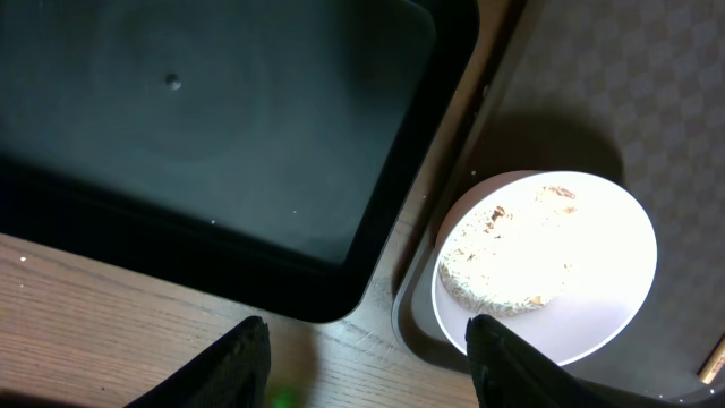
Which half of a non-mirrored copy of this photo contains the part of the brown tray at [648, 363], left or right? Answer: right
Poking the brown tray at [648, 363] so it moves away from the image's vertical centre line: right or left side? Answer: left
